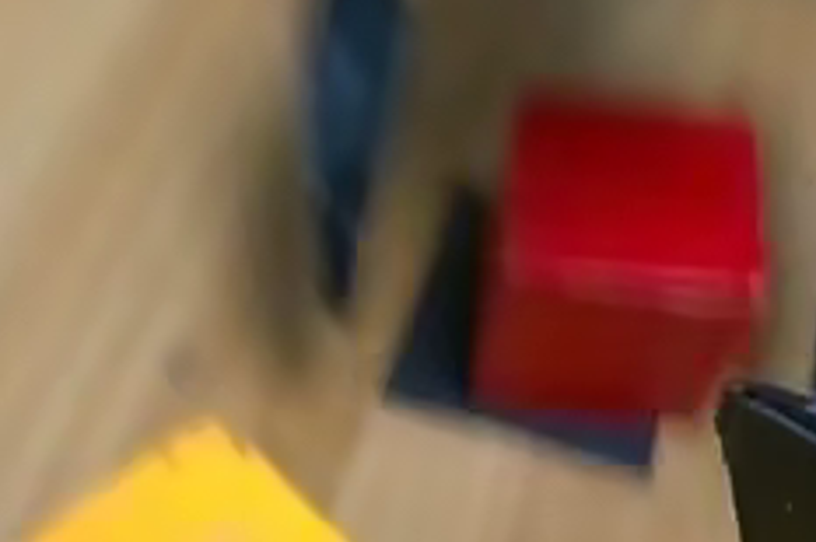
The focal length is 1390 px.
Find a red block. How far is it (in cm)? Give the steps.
Position in the image: (621, 302)
Endpoints: (606, 410), (649, 109)
Size in pixels = sqrt((649 - 606)^2 + (410 - 109)^2) = 304 px
Physical size: about 5.0 cm
Distance from the camera = focal length * physical size / size in pixels = 1390 * 5.0 / 304 = 22.9 cm
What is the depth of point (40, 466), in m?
0.234
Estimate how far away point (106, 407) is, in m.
0.241
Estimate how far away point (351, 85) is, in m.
0.208
